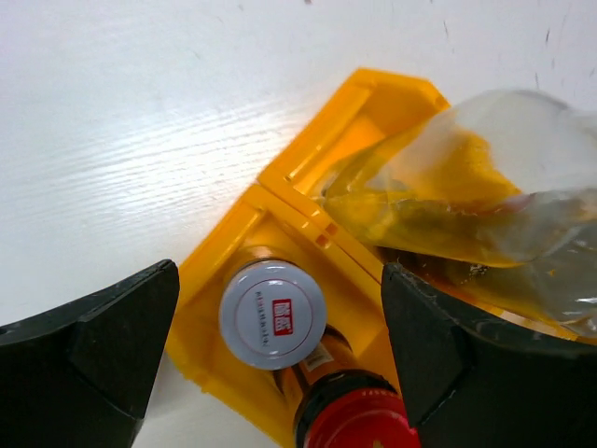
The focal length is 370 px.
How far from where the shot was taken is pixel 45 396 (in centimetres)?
7.0

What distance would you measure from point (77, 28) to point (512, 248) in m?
0.317

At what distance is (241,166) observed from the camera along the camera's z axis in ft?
0.967

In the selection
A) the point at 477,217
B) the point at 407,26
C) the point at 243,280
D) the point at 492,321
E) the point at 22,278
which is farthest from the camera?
the point at 407,26

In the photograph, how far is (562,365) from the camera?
4.9cm

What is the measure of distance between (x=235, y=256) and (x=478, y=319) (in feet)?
0.686

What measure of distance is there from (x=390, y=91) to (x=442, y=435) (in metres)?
0.235

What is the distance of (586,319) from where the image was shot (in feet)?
0.501

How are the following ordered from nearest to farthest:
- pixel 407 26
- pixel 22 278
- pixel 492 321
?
pixel 492 321 → pixel 22 278 → pixel 407 26

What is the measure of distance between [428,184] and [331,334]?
0.143 metres

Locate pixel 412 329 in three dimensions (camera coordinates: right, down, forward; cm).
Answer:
(3.6, 3.0, 11.0)

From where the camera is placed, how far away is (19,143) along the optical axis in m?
0.264

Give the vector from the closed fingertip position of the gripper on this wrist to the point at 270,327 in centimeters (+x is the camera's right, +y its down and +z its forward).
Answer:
(-0.7, 3.9, 5.7)

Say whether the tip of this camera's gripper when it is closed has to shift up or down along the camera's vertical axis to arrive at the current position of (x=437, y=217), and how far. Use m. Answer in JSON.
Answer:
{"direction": "up", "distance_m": 0.021}

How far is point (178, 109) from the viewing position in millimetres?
284

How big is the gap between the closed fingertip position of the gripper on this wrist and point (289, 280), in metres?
0.061

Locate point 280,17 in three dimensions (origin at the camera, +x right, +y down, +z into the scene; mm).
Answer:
(-9, -171, 296)

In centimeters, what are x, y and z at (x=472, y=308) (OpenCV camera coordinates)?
(4.8, 2.1, 9.6)

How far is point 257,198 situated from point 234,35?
13.8cm

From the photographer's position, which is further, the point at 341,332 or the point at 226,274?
the point at 341,332

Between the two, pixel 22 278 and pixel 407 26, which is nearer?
pixel 22 278

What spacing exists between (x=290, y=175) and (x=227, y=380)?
0.140 meters

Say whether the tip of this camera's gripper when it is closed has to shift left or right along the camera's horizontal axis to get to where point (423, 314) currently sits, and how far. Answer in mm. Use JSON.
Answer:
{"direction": "right", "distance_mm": 42}

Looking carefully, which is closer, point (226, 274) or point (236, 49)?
point (226, 274)

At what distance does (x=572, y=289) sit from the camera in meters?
0.152

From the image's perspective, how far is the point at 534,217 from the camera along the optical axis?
15.1 centimetres

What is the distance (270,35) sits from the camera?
0.967 feet
